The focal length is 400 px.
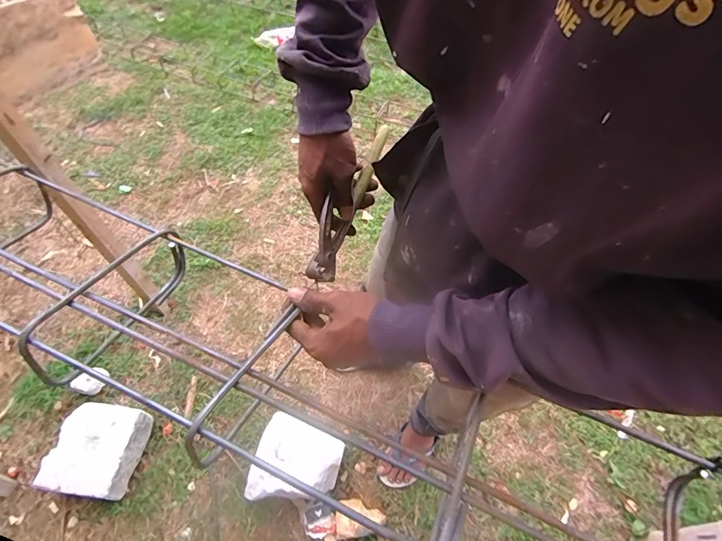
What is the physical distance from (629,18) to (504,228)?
0.365 ft

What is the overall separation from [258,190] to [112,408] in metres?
0.958

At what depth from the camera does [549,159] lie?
179 mm

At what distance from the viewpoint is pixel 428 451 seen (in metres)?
1.067

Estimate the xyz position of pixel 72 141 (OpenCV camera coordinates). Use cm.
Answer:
(-129.7, -58.2, 181.5)

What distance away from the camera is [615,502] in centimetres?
101.8

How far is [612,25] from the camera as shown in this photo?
0.431ft

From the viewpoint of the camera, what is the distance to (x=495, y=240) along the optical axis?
0.776 feet

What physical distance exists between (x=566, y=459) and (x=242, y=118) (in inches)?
73.91

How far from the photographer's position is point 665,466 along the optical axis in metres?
1.062

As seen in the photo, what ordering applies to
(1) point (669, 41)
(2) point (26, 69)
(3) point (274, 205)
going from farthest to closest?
(3) point (274, 205)
(2) point (26, 69)
(1) point (669, 41)

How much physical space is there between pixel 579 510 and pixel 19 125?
151.9 cm

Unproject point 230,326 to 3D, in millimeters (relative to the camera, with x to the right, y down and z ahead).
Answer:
(-417, 180, 1286)

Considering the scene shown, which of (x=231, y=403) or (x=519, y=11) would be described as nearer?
(x=519, y=11)

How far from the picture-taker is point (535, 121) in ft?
0.566

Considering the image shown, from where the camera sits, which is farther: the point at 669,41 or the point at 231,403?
the point at 231,403

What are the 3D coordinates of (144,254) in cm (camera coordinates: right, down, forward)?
(-75.3, -5.4, 140.3)

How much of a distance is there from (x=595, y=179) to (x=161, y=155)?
6.365 feet

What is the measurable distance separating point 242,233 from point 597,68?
147.7 centimetres

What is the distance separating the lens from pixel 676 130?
5.53 inches

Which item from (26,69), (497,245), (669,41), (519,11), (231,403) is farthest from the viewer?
(231,403)

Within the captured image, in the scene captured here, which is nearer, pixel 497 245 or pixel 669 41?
pixel 669 41

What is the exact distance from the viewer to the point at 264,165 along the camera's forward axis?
68.39 inches
